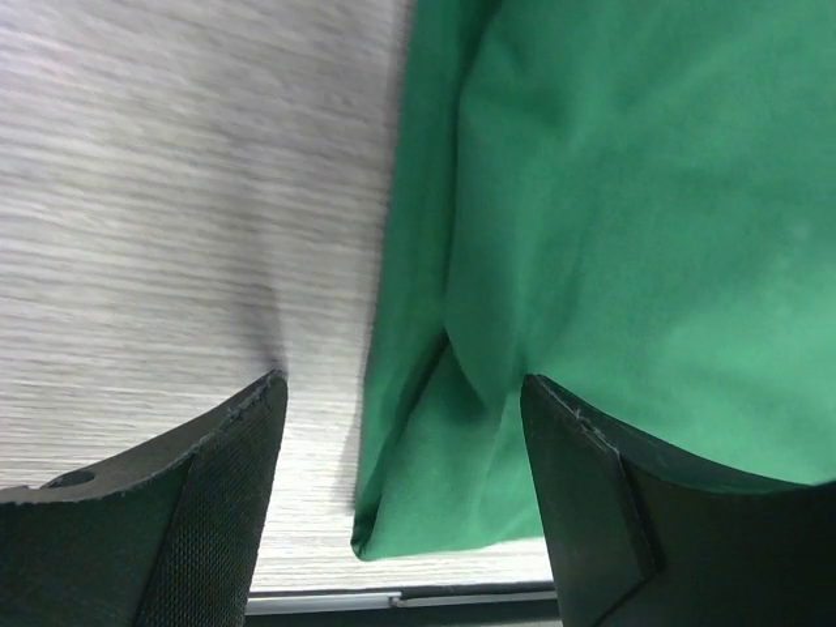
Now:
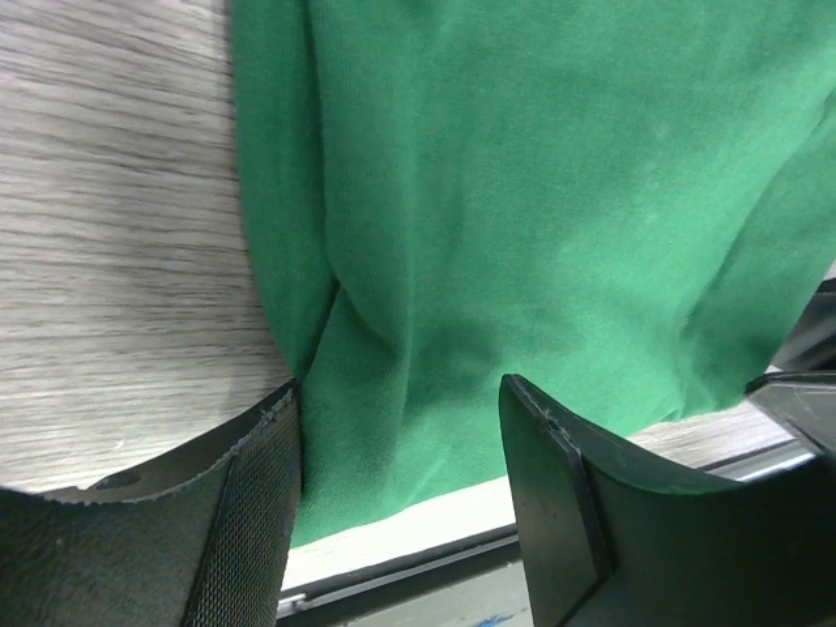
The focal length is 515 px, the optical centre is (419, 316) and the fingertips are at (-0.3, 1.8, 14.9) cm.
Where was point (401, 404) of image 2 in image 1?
[492, 448]
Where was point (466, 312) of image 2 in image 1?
[571, 380]
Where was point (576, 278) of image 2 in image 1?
[690, 360]
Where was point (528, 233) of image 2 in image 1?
[641, 316]
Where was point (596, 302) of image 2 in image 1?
[712, 384]
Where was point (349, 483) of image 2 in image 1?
[437, 507]
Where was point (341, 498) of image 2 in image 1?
[430, 517]
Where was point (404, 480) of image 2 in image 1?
[494, 515]
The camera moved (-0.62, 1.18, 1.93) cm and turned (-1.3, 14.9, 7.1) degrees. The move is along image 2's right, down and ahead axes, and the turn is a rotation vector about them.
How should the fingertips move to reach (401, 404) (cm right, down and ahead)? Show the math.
Same point in image 1: (492, 448)
Lens distortion: small
Corrected for the turn = (492, 448) rotated by (1.3, -14.9, -7.1) degrees = (373, 433)
Parallax in y = 433 - 404 = 29 px
Pixels from centre = 433 - 316 = 117 px
Depth = (focal length * move down - pixels from centre * move ahead) / parallax = (515 * 1.18 - 117 * 1.93) / 29 = (607.7 - 225.81) / 29 = 381.89 / 29 = 13.2 cm
Right of the camera = (x - centre x) * depth / focal length = (401 - 419) * 13.2 / 515 = -0.5 cm
Down from the camera = (y - centre y) * depth / focal length = (404 - 316) * 13.2 / 515 = 2.3 cm
From the fingertips = (right, down, depth) - fingertips = (-0.5, 2.3, 13.2) - (-0.3, 1.8, 14.9) = (-0.2, 0.5, -1.7) cm
Would the fingertips close on that exact spot? maybe
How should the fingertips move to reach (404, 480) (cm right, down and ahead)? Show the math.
Same point in image 1: (494, 515)
Lens distortion: small, but the point shifts too little to triangulate reliably
Depth: about 15.5 cm
Right of the camera = (x - centre x) * depth / focal length = (404 - 419) * 15.5 / 515 = -0.5 cm
Down from the camera = (y - centre y) * depth / focal length = (480 - 316) * 15.5 / 515 = 4.9 cm
From the fingertips = (right, down, depth) - fingertips = (-0.5, 4.9, 15.5) - (-0.3, 1.8, 14.9) = (-0.2, 3.1, 0.6) cm
Would the fingertips close on that exact spot? no
